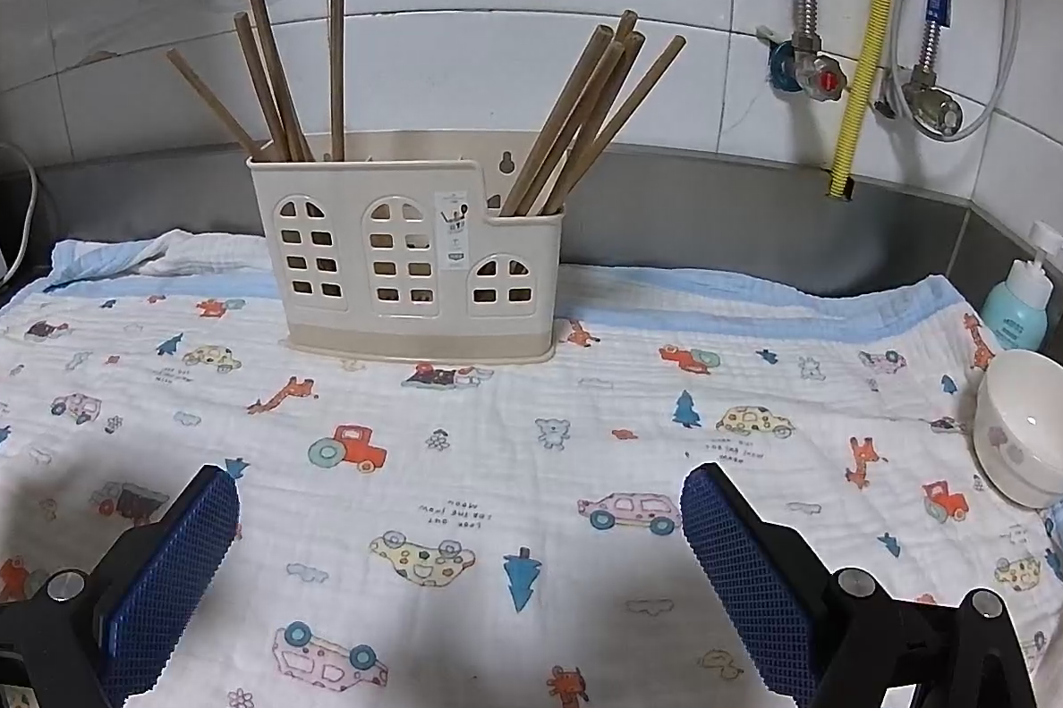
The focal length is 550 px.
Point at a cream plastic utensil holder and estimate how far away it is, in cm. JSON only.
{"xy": [395, 258], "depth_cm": 33.3}
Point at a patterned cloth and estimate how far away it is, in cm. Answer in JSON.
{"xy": [459, 641], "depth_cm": 20.9}
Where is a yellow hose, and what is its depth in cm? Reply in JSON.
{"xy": [847, 153], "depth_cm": 37.9}
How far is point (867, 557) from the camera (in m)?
0.215
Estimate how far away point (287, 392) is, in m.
0.347
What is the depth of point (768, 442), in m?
0.293
